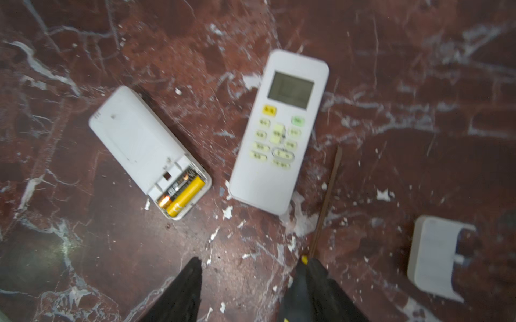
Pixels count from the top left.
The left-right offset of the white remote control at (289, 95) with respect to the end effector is 3.6 cm right.
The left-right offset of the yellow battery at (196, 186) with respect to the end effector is 4.9 cm left.
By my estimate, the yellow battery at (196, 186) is 16.8 cm from the camera.
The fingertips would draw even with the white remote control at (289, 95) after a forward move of 10.6 cm.
